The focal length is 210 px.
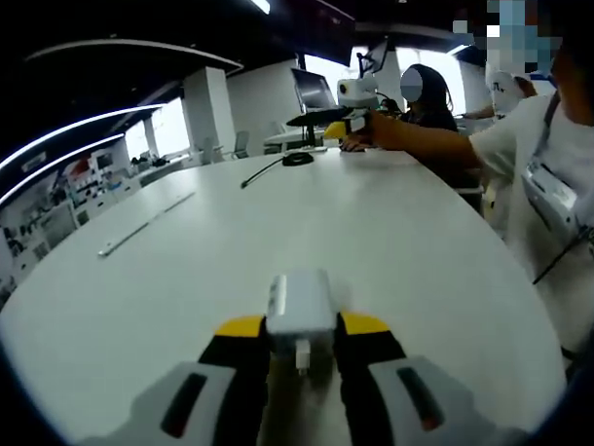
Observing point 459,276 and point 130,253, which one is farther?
point 130,253

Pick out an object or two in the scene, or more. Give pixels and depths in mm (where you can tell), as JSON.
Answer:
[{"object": "cable", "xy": [297, 160]}, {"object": "white charger adapter", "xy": [301, 304], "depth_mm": 96}, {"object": "white shirt", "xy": [524, 239]}, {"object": "strip", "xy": [142, 227], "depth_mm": 332}, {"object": "white table", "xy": [390, 231], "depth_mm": 206}]

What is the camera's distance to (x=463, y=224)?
18.7 centimetres

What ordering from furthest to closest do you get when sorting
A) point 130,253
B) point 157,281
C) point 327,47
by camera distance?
point 327,47 > point 130,253 > point 157,281

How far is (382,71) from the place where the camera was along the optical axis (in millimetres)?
3301

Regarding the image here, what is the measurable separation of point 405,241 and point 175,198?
0.519 metres

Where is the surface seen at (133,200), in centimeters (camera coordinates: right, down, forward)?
(-64.6, -8.8, 61.9)

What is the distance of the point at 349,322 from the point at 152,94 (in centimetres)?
609.7

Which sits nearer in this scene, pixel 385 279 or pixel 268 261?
pixel 385 279

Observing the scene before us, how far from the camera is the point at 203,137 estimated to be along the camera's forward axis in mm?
3813

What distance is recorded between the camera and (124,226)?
1.181 ft

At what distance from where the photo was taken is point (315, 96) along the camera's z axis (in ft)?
2.752

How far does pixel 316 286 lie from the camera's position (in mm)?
107

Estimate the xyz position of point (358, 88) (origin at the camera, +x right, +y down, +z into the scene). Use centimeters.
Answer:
(12.0, -26.1, 32.2)

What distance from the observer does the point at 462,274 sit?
0.420 ft

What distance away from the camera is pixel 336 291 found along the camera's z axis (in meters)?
0.148

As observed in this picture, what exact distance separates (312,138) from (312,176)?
0.646 metres

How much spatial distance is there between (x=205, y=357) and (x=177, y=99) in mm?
6610
